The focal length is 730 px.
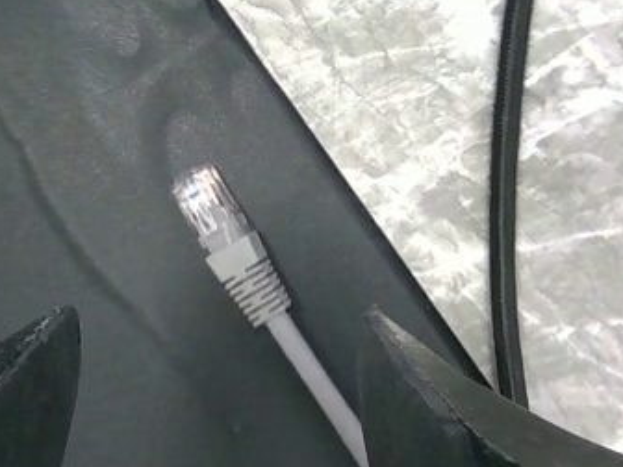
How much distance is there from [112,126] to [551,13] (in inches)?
4.57

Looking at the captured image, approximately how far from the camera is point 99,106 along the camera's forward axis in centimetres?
19.1

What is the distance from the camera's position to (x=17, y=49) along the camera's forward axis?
0.621 feet

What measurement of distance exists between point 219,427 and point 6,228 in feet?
0.265

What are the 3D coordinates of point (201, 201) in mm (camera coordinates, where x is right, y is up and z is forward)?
(-29, 8, 189)

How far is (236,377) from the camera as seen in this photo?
200 millimetres

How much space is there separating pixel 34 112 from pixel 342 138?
0.083 m

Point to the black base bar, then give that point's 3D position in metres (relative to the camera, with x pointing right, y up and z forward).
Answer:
[4, 171], at (-0.084, 0.017, 0.193)

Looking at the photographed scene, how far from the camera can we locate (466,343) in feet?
0.655

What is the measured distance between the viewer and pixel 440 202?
19.5cm

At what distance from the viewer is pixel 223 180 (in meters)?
0.194

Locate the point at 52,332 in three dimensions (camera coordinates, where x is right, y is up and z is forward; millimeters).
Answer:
(-46, -18, 127)

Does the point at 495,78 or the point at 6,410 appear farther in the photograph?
the point at 495,78

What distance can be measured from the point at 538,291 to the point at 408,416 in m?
0.104

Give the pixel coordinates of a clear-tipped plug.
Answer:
(230, 245)

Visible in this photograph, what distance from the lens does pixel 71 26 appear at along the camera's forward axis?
0.189 meters

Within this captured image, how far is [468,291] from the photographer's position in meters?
0.198

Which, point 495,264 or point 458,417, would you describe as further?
point 495,264

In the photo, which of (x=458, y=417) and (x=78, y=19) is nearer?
(x=458, y=417)
